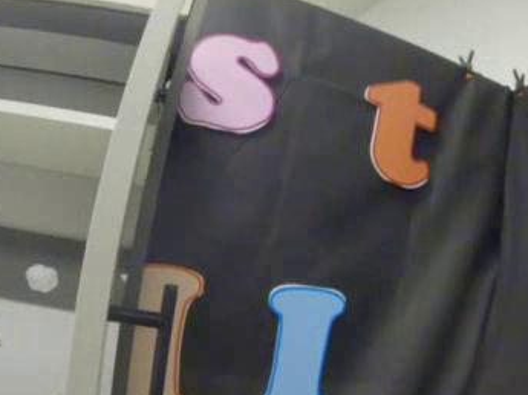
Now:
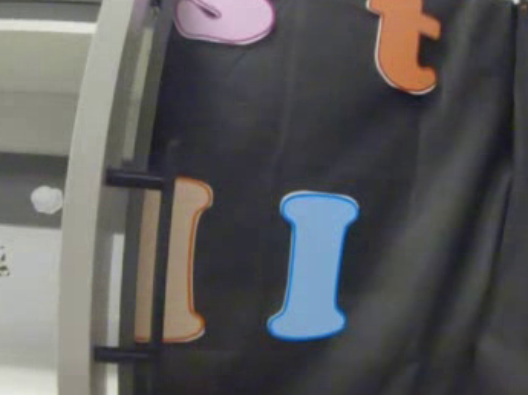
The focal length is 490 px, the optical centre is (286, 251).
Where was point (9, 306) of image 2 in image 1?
out of view
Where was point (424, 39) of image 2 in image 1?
[420, 130]
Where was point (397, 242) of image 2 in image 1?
[382, 335]
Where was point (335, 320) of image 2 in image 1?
out of view
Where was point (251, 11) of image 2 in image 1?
[252, 97]
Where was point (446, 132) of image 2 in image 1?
[435, 226]
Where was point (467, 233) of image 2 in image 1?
[451, 323]
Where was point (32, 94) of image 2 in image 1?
[33, 169]
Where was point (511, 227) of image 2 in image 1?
[495, 317]
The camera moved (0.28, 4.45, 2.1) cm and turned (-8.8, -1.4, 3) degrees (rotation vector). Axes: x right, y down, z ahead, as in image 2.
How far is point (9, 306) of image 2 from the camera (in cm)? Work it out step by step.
Match in image 1: out of view, so can't triangulate
Depth ≈ 65.6 cm
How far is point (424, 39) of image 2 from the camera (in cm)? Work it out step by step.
Match in image 1: (420, 130)
Lens distortion: too large to triangulate
Depth ≈ 95.2 cm
